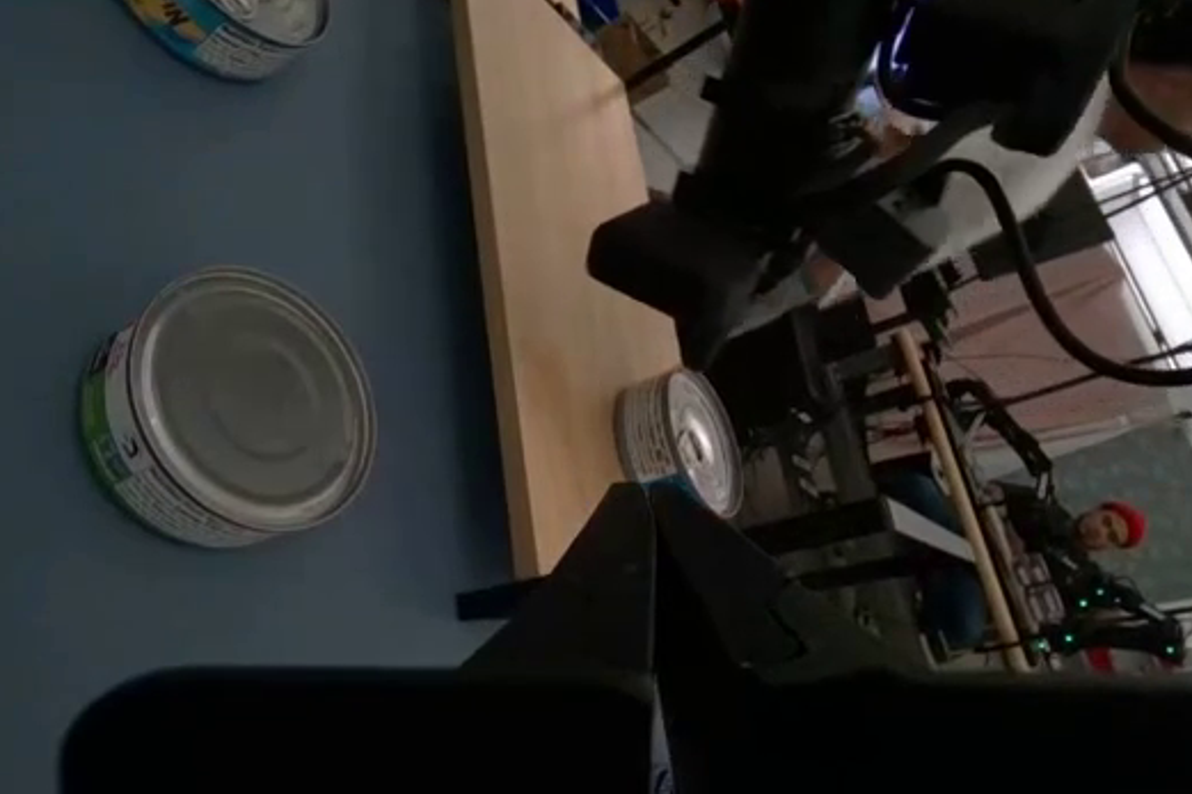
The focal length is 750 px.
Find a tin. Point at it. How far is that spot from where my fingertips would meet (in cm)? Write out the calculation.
Where the fingertips would meet: pixel (641, 513), depth ≈ 10.9 cm
Tin: pixel (234, 19), depth ≈ 27.5 cm
Forward = object depth - fingertip depth = 27.5 - 10.9 = 16.6 cm
Right of the fingertips ≈ -13.6 cm
Down from the fingertips ≈ -15.6 cm
Total distance = sqrt(forward^2 + right^2 + down^2) = sqrt(16.6^2 + (-13.6)^2 + (-15.6)^2) = 26.5 cm
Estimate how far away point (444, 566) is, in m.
0.32
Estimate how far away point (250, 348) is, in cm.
23.3
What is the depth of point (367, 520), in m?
0.29
